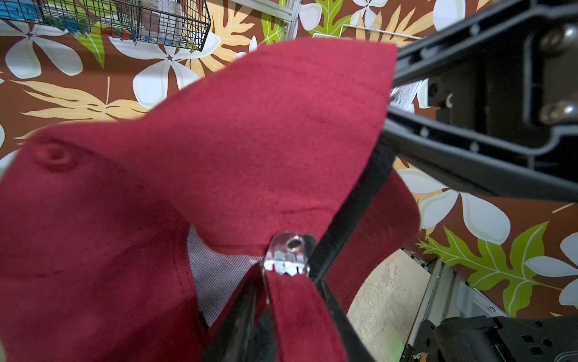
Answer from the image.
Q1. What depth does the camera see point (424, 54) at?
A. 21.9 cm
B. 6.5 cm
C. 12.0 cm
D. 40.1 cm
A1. B

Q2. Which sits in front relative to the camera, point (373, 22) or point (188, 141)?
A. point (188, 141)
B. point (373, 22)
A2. A

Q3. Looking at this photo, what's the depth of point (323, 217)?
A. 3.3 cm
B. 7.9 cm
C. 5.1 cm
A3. B

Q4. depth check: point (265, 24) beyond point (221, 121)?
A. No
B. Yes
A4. B

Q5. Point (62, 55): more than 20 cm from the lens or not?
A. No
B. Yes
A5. B

